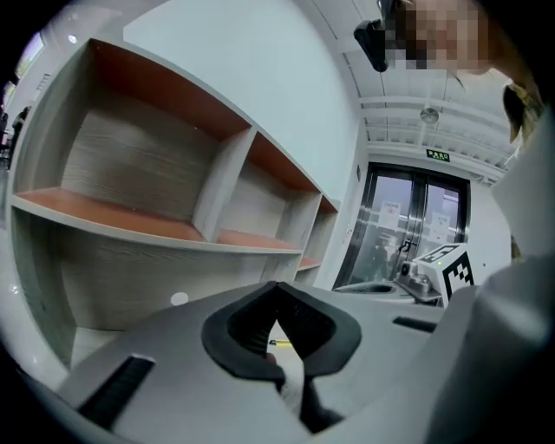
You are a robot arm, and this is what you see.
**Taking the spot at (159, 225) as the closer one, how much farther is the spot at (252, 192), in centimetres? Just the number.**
21.4

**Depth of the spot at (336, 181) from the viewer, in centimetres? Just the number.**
87.8

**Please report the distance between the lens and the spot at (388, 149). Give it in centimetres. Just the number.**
151.6

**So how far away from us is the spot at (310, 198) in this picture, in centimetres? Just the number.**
44.4

